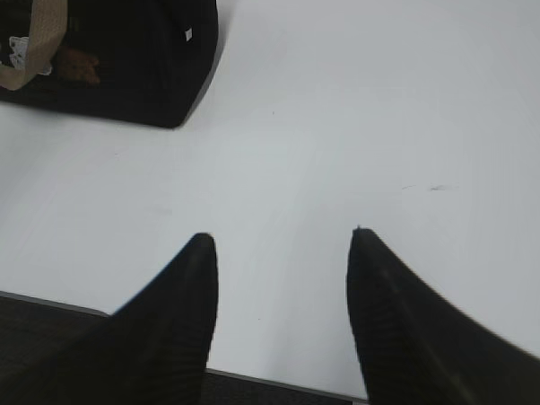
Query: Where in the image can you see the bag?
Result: (126,47)
